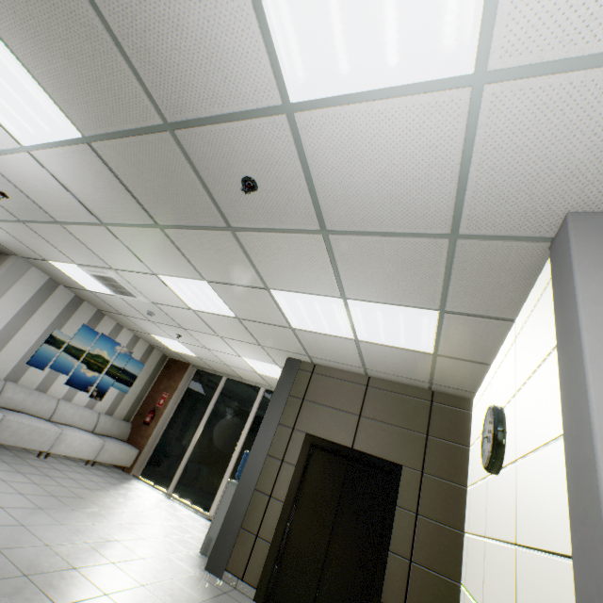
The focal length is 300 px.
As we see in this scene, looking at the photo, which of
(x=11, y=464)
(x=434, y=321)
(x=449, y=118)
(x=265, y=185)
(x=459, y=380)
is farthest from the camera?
(x=11, y=464)

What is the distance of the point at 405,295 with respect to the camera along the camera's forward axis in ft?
9.65

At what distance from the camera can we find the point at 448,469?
4105mm

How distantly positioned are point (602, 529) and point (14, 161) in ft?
17.4

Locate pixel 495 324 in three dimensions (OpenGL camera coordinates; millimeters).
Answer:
(1830, -218, -2850)

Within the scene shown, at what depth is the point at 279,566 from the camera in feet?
13.5

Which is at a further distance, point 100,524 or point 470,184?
point 100,524

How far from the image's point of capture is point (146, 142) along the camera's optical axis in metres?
2.42

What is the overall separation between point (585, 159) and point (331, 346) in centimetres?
354

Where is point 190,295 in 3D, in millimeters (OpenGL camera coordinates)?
(-1776, 98, -4836)

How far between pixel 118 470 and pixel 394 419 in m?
7.70

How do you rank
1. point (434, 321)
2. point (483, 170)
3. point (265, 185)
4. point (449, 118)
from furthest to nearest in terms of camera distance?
point (434, 321), point (265, 185), point (483, 170), point (449, 118)

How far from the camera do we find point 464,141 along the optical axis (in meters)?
1.65

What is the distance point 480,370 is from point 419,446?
4.88 feet

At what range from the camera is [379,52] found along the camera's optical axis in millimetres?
1439

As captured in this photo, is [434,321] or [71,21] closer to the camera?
[71,21]

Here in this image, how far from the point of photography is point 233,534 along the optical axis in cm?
436

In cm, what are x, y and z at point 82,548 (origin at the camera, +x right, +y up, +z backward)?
(-251, -283, -345)

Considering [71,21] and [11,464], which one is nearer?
[71,21]

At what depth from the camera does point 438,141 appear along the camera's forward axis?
168 cm

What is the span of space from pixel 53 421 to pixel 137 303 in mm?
3668

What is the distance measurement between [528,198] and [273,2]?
1.71 m

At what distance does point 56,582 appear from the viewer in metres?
2.71
